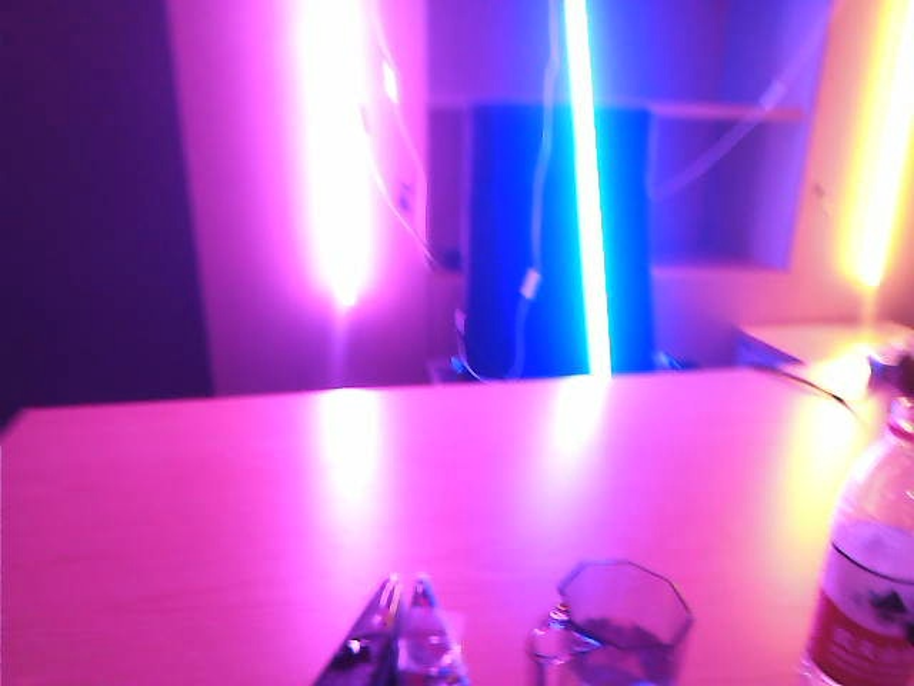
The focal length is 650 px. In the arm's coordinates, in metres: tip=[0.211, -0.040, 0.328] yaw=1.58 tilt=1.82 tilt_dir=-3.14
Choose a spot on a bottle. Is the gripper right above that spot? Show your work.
Bottle: at (861, 636)
Where the gripper would land: below the image
Error right in the image ≈ 0.254 m
Error up in the image ≈ 0.267 m
Image right, in the arm's axes = (cos(yaw), sin(yaw)) = (cos(1.58), sin(1.58)) = (-0.009, 1.000)
Image up, in the arm's axes = (-sin(yaw), cos(yaw)) = (-1.000, -0.009)
Move = error right * image right + error up * image up = 0.254 * (-0.009, 1.000) + 0.267 * (-1.000, -0.009) = (-0.269, 0.252) m
Goal = tip + move = (0.211, -0.040) + (-0.269, 0.252) = (-0.058, 0.212) m
Distance to move = sqrt((-0.269)^2 + 0.252^2) = 0.369 m
Lined up (within 0.02 m)? 0.369 >= 0.02, so no
